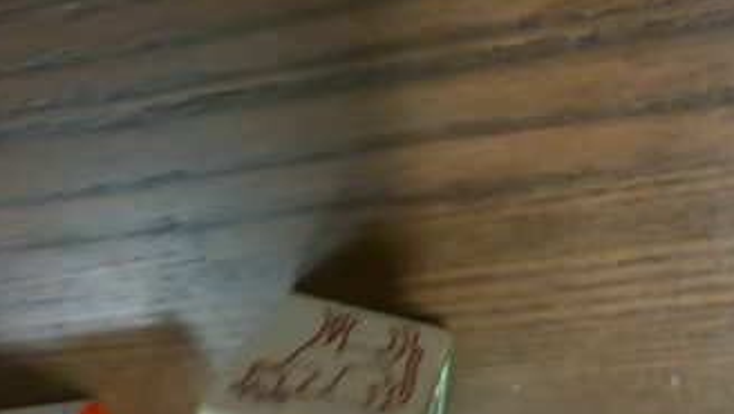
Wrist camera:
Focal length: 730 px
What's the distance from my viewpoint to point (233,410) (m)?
0.107 m.

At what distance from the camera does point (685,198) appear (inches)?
3.8 in.

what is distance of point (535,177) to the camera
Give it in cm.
10.3 cm.

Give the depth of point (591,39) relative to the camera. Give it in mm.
91 mm.

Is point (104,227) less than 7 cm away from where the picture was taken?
No.

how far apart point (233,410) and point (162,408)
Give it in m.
0.053 m.

